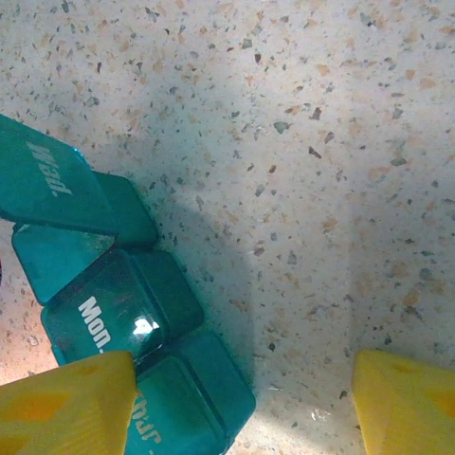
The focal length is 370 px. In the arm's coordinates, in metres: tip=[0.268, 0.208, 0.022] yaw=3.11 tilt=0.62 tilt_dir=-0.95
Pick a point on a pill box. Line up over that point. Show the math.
Pill box: pixel (121, 303)
Where the gripper would land: (261, 353)
Error right in the picture ≈ -0.031 m
Error up in the picture ≈ 0.016 m
Picture right, in the arm's axes = (cos(yaw), sin(yaw)) = (cos(3.11), sin(3.11)) = (-1.000, 0.032)
Picture up, in the arm's axes = (-sin(yaw), cos(yaw)) = (-0.032, -1.000)
Move = error right × picture right + error up × picture up = -0.031 × (-1.000, 0.032) + 0.016 × (-0.032, -1.000) = (0.030, -0.017) m
New position = tip + move = (0.268, 0.208) + (0.030, -0.017) = (0.298, 0.191) m
Distance to move = √(0.030² + (-0.017)²) = 0.034 m
Lined up already (within 0.02 m)? 0.034 ≥ 0.02, so no
